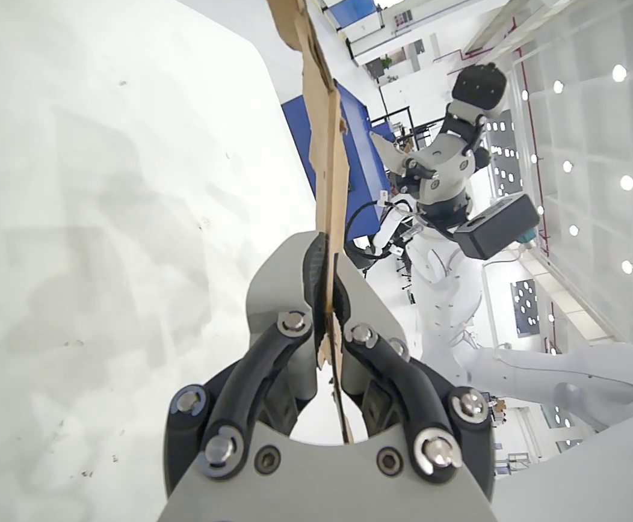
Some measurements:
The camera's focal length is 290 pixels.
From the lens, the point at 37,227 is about 20.3 centimeters away.
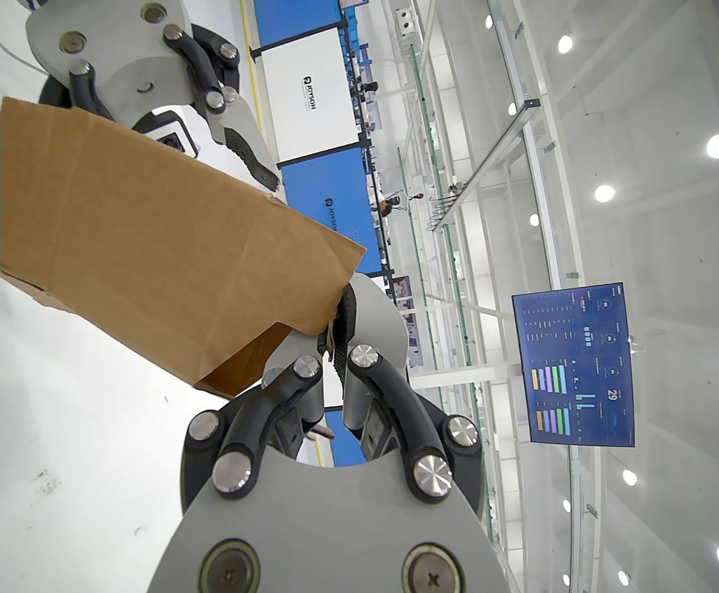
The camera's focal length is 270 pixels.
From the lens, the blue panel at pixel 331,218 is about 307.4 centimeters away.
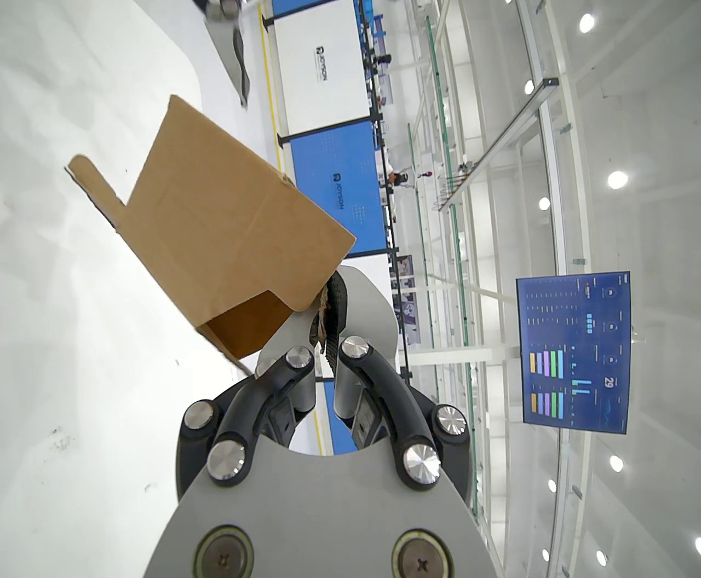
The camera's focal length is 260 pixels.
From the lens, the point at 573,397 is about 243.3 centimeters away.
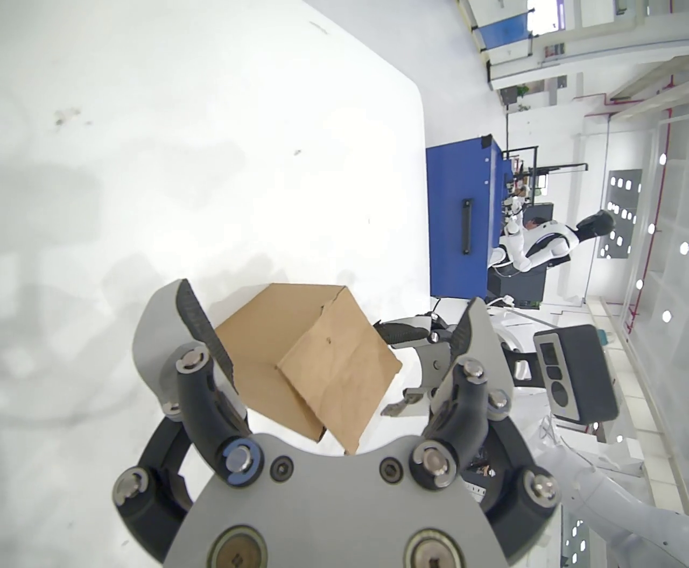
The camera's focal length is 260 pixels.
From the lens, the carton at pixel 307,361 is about 15.2 centimeters away.
